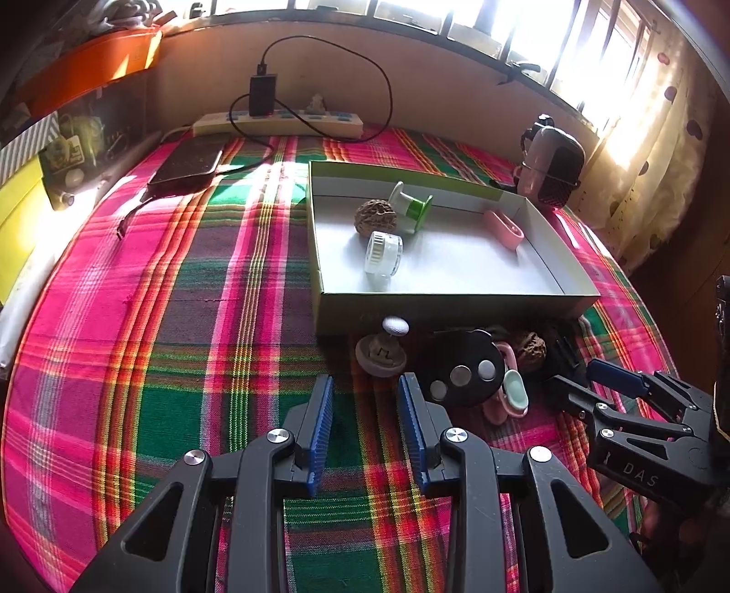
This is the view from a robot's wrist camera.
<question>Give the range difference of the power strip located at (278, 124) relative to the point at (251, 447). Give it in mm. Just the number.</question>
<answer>250</answer>
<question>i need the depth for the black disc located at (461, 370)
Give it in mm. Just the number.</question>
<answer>125</answer>
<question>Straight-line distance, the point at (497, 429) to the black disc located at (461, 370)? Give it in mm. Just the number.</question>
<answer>49</answer>
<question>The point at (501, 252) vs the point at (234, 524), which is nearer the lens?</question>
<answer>point at (234, 524)</answer>
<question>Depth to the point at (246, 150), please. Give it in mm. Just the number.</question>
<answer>289</answer>
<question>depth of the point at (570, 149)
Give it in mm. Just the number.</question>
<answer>268</answer>
